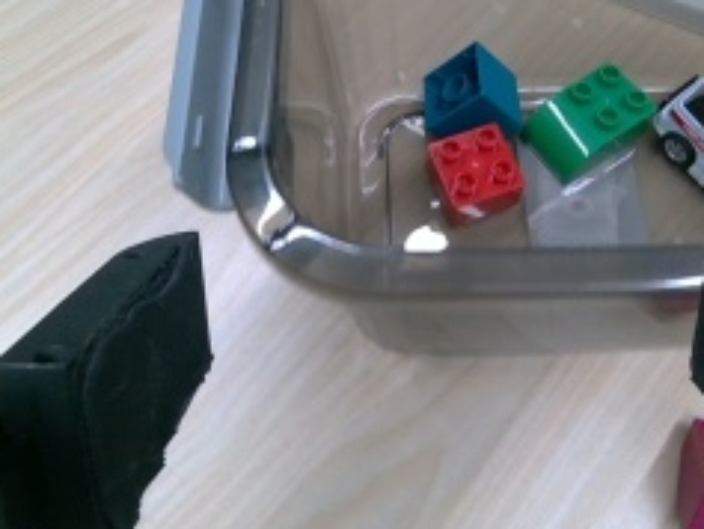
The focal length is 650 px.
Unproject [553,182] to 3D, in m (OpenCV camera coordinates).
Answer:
(0.090, -0.036, 0.280)

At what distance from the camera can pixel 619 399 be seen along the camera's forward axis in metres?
0.25

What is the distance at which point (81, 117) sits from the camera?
1.031ft

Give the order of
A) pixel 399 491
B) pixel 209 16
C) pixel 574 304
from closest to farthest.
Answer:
1. pixel 574 304
2. pixel 209 16
3. pixel 399 491

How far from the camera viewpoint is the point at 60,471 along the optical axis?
70 millimetres

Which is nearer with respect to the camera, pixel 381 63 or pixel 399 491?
pixel 399 491

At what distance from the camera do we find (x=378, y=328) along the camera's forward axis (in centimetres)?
23.4

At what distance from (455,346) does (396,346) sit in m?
0.02

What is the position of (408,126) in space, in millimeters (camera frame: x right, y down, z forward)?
(27, -65, 298)

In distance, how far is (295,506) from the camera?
0.794 ft

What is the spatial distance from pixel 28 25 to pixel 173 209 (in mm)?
142

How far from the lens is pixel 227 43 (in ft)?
0.63

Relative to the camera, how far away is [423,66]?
1.023 feet

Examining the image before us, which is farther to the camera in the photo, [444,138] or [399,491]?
[444,138]

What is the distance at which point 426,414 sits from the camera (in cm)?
25.0

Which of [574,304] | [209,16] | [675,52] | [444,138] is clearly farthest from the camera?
[675,52]

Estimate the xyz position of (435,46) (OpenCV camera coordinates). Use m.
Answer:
(0.042, -0.109, 0.317)

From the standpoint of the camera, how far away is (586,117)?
0.877 feet

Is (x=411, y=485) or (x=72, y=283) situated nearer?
(x=411, y=485)

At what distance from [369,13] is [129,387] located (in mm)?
290

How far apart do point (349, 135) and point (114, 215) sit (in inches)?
4.34

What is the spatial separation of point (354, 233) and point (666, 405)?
0.469 feet

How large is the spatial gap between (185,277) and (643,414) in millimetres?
211
